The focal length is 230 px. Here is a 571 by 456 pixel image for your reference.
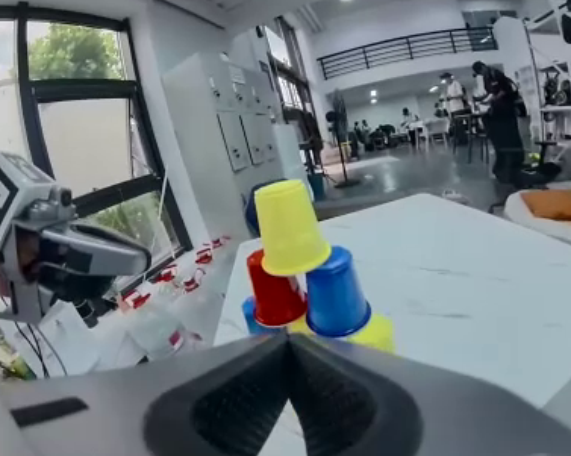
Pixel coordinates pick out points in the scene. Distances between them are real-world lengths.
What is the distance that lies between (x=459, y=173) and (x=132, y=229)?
151.16 inches

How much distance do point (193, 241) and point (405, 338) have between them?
201.4 cm

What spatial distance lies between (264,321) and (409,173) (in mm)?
3659

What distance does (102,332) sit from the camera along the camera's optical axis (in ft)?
3.451

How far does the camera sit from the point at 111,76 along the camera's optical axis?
142.0cm

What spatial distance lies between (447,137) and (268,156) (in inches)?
183.07

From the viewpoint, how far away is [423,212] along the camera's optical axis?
625 mm

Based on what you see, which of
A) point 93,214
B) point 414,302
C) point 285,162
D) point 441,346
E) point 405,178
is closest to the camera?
point 441,346

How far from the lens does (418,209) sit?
65.7cm

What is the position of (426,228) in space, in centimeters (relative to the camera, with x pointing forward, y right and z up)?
(53.8, 36.6, -0.2)

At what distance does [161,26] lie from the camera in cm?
142.6

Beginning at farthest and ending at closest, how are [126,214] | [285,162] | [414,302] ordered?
1. [285,162]
2. [126,214]
3. [414,302]

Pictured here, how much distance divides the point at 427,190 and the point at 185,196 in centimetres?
256.1

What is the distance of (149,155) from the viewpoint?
1.745 m

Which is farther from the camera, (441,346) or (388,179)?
(388,179)

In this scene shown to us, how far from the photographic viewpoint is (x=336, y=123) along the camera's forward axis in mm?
3018

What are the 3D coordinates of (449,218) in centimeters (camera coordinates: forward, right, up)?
(54.3, 44.5, 2.2)

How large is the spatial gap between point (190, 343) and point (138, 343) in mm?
300

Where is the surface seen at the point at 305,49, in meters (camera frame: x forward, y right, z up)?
(5.167, 0.520, 4.806)

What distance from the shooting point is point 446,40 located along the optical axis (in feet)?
13.339

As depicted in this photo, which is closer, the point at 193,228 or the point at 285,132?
the point at 193,228

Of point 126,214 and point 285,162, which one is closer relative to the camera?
point 126,214

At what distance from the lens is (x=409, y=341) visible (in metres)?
0.267
